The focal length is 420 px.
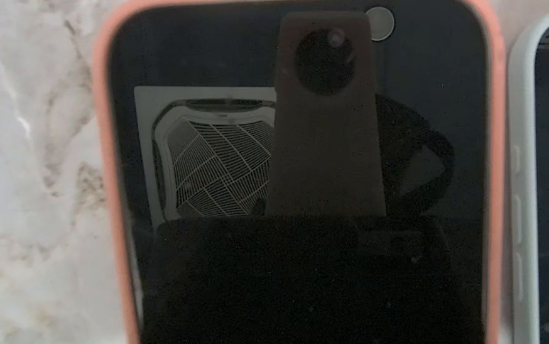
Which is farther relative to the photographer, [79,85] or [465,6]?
[79,85]

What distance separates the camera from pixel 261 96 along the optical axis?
0.077 meters

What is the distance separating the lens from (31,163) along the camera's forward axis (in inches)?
4.73

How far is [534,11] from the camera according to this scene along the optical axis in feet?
0.343

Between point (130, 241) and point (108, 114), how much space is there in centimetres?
2.3

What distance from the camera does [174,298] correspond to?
8.7cm

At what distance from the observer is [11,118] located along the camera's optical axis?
120mm

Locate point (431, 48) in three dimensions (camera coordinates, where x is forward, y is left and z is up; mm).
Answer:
(71, -28, 20)

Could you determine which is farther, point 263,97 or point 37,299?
point 37,299

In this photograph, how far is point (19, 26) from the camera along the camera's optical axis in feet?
0.388

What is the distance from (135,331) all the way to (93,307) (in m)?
0.038

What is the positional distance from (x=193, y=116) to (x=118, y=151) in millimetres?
15

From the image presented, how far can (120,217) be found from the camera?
0.085 m

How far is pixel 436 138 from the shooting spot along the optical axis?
0.244 ft

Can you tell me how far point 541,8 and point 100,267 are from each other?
5.30 inches

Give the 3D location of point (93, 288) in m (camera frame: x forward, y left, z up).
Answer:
(0.121, 0.047, -0.028)

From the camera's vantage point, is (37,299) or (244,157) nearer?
(244,157)
